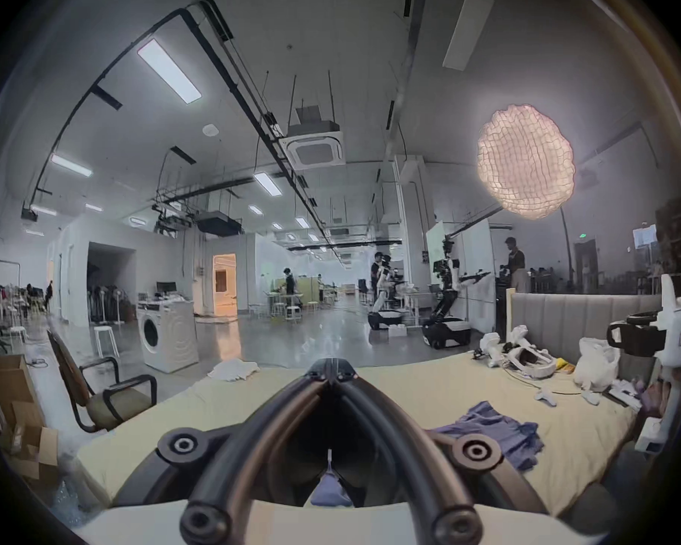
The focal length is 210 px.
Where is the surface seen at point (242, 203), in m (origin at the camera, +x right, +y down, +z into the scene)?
(-3.813, -2.688, 7.408)

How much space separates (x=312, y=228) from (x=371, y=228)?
2.241 m

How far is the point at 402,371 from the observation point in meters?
1.081

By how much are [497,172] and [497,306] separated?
2.181 meters

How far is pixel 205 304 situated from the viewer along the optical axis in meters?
6.630

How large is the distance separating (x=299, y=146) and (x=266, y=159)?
329.5cm

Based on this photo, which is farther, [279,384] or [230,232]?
[230,232]

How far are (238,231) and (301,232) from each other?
7.806 feet

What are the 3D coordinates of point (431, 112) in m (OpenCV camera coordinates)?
(2.295, -3.996, 4.017)

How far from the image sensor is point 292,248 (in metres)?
7.613

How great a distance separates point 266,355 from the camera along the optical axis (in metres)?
2.868

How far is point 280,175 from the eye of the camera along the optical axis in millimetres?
4689

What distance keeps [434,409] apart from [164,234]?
8546 millimetres

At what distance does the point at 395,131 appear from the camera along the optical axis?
4046 mm

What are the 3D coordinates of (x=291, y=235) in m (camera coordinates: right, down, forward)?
(-1.843, -1.400, 7.863)

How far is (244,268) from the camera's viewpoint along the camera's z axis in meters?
6.874

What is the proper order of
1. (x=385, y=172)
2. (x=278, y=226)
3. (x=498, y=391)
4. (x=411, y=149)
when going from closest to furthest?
(x=498, y=391), (x=411, y=149), (x=385, y=172), (x=278, y=226)

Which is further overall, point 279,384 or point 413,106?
point 413,106

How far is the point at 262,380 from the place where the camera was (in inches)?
39.74

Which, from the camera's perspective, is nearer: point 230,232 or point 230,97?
point 230,97

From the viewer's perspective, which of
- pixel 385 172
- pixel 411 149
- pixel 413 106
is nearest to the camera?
pixel 413 106

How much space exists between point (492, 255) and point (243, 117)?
5838 mm

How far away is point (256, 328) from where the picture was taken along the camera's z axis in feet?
15.880
